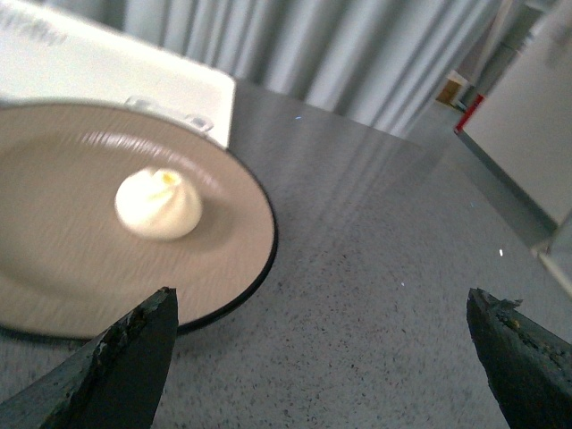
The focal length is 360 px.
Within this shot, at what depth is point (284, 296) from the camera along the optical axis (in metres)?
0.287

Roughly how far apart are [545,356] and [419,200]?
49.7 centimetres

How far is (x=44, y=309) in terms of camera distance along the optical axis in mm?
163

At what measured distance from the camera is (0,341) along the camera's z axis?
0.608ft

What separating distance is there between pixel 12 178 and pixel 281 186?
252mm

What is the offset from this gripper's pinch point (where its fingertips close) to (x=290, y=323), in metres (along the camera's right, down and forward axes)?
(-0.005, 0.056, 0.168)

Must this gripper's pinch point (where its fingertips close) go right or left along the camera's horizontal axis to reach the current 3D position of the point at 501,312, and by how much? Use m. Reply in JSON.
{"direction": "right", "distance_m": 0.044}

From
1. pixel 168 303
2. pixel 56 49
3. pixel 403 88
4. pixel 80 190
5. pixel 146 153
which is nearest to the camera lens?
pixel 168 303

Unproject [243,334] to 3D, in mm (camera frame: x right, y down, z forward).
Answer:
(-30, 80, 245)

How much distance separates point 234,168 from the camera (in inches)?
12.14

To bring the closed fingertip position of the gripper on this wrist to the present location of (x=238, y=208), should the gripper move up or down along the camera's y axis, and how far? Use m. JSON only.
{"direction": "up", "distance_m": 0.031}

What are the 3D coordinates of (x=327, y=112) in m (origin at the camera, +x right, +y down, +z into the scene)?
(0.080, -0.209, 0.697)

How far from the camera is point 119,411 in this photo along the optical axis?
74mm

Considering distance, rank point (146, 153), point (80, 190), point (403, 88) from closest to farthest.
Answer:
1. point (80, 190)
2. point (146, 153)
3. point (403, 88)

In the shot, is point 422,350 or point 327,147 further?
point 327,147

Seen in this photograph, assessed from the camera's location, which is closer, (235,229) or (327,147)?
(235,229)

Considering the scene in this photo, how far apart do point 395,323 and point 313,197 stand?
175 millimetres

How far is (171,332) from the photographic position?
9.6 centimetres

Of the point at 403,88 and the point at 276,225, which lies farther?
the point at 403,88

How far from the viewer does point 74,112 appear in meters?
0.279

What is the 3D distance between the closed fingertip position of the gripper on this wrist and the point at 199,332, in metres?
0.156

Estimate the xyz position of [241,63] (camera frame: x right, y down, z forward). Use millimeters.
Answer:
(-79, -274, 622)

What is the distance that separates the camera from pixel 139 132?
30.4cm

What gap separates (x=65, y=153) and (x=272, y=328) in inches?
7.99

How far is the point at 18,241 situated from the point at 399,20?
25.03 inches

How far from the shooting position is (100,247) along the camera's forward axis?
226 mm

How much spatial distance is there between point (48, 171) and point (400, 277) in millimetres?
327
